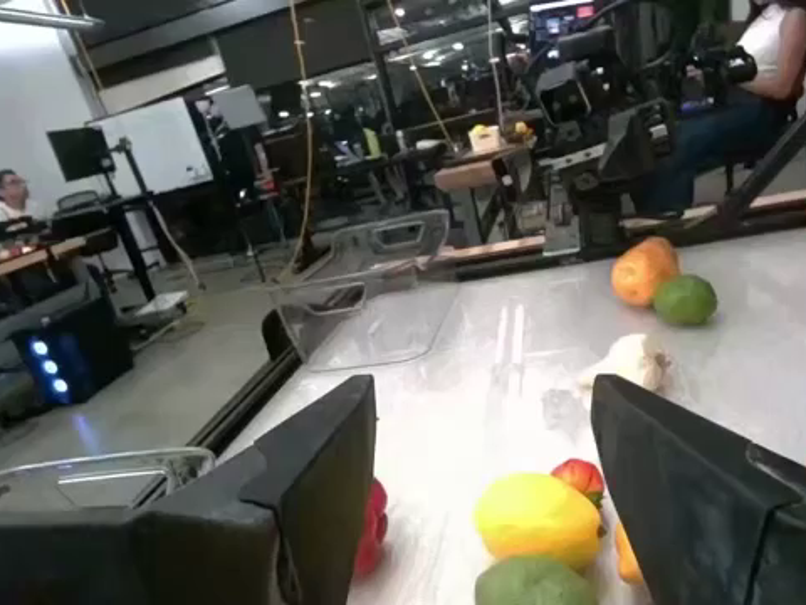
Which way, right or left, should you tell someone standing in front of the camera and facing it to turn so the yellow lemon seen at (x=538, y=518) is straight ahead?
left
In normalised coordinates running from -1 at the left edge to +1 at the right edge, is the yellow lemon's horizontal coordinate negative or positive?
positive
